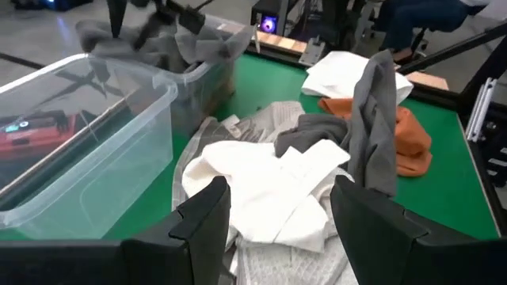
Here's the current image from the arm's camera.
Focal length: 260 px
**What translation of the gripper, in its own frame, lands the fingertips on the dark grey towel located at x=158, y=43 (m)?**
left 0.182 m; up 0.069 m; forward 0.384 m

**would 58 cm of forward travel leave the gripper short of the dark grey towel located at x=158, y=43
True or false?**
false

